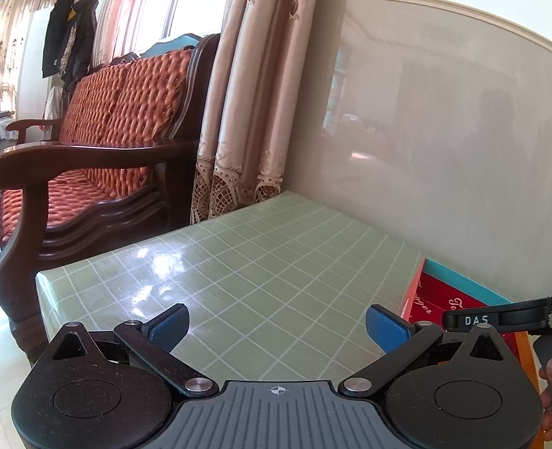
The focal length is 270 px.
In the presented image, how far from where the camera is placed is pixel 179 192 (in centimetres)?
68.9

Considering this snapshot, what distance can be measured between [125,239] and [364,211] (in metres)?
0.576

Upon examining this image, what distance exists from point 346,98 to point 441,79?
222 millimetres

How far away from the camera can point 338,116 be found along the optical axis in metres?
0.571

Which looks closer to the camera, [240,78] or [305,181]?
[240,78]

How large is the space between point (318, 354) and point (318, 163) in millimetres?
487

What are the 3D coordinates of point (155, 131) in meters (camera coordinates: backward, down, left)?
(-0.663, -0.259, 0.331)

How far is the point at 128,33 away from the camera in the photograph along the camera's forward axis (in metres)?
1.248

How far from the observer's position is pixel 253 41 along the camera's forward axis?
0.482m

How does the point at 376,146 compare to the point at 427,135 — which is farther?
the point at 376,146

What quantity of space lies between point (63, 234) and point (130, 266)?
15.13 inches

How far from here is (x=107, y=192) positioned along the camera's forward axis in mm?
835

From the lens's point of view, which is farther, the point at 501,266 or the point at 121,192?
the point at 121,192

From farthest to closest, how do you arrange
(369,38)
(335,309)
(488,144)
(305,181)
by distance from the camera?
(305,181), (369,38), (488,144), (335,309)

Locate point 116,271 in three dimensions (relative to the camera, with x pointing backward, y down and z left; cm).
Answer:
(-26.0, 4.9, 17.7)

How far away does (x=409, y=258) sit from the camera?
0.432 meters

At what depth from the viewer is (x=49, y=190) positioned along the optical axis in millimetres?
700

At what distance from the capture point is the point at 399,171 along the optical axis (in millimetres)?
520

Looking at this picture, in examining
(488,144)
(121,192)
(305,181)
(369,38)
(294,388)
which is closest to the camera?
(294,388)

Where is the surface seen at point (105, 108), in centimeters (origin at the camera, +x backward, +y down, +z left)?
(-91.0, -50.2, 71.9)

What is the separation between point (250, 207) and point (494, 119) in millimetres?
520

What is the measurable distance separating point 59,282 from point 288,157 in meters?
0.571

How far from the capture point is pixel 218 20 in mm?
828
